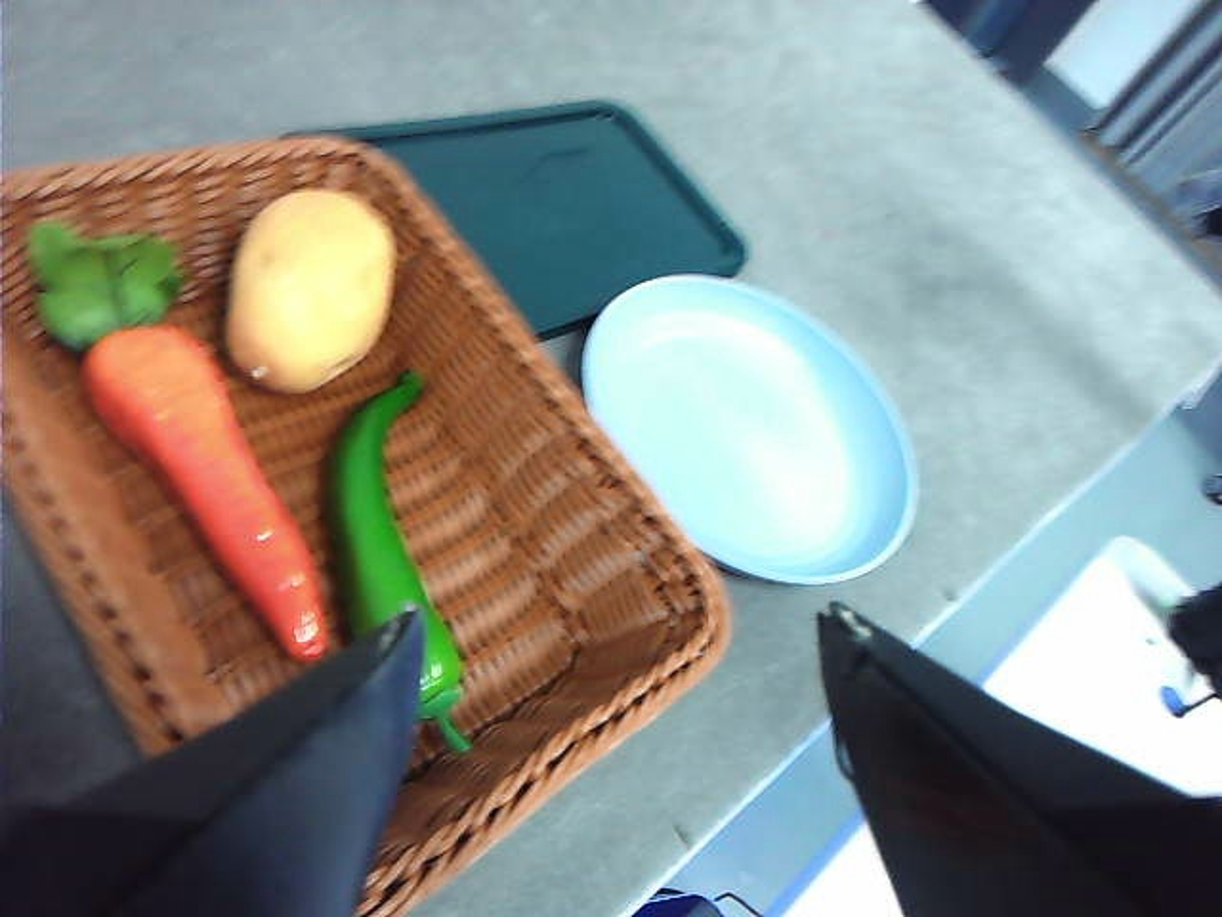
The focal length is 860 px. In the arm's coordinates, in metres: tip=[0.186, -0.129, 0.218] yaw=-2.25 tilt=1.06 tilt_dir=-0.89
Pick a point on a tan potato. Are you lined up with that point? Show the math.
Tan potato: at (310, 287)
Spot straight below the gripper: (438, 861)
Offset right in the image ≈ -0.078 m
Offset up in the image ≈ 0.198 m
Image right, in the arm's axes = (cos(yaw), sin(yaw)) = (cos(-2.25), sin(-2.25)) = (-0.628, -0.778)
Image up, in the arm's axes = (-sin(yaw), cos(yaw)) = (0.778, -0.628)
Move = offset right × image right + offset up × image up = -0.078 × (-0.628, -0.778) + 0.198 × (0.778, -0.628) = (0.203, -0.064) m
Target = tip + move = (0.186, -0.129) + (0.203, -0.064) = (0.389, -0.193) m
Distance to move = √(0.203² + (-0.064)²) = 0.213 m
Lined up (within 0.02 m)? 0.213 ≥ 0.02, so no
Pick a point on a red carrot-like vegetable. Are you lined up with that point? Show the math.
Red carrot-like vegetable: at (207, 480)
Spot straight below the gripper: (438, 861)
Offset right in the image ≈ -0.093 m
Offset up in the image ≈ 0.119 m
Image right, in the arm's axes = (cos(yaw), sin(yaw)) = (cos(-2.25), sin(-2.25)) = (-0.628, -0.778)
Image up, in the arm's axes = (-sin(yaw), cos(yaw)) = (0.778, -0.628)
Move = offset right × image right + offset up × image up = -0.093 × (-0.628, -0.778) + 0.119 × (0.778, -0.628) = (0.151, -0.002) m
Target = tip + move = (0.186, -0.129) + (0.151, -0.002) = (0.337, -0.131) m
Distance to move = √(0.151² + (-0.002)²) = 0.151 m
Lined up (within 0.02 m)? 0.151 ≥ 0.02, so no
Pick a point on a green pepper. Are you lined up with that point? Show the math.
Green pepper: at (373, 541)
Spot straight below the gripper: (438, 861)
Offset right in the image ≈ -0.035 m
Offset up in the image ≈ 0.110 m
Image right, in the arm's axes = (cos(yaw), sin(yaw)) = (cos(-2.25), sin(-2.25)) = (-0.628, -0.778)
Image up, in the arm's axes = (-sin(yaw), cos(yaw)) = (0.778, -0.628)
Move = offset right × image right + offset up × image up = -0.035 × (-0.628, -0.778) + 0.110 × (0.778, -0.628) = (0.108, -0.042) m
Target = tip + move = (0.186, -0.129) + (0.108, -0.042) = (0.294, -0.171) m
Distance to move = √(0.108² + (-0.042)²) = 0.116 m
Lined up (within 0.02 m)? 0.116 ≥ 0.02, so no
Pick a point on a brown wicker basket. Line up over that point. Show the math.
Brown wicker basket: at (556, 575)
Spot straight below the gripper: (438, 861)
Offset right in the image ≈ 0.042 m
Offset up in the image ≈ 0.125 m
Image right, in the arm's axes = (cos(yaw), sin(yaw)) = (cos(-2.25), sin(-2.25)) = (-0.628, -0.778)
Image up, in the arm's axes = (-sin(yaw), cos(yaw)) = (0.778, -0.628)
Move = offset right × image right + offset up × image up = 0.042 × (-0.628, -0.778) + 0.125 × (0.778, -0.628) = (0.071, -0.111) m
Target = tip + move = (0.186, -0.129) + (0.071, -0.111) = (0.257, -0.240) m
Distance to move = √(0.071² + (-0.111)²) = 0.132 m
Already lined up (within 0.02 m)? 0.132 ≥ 0.02, so no
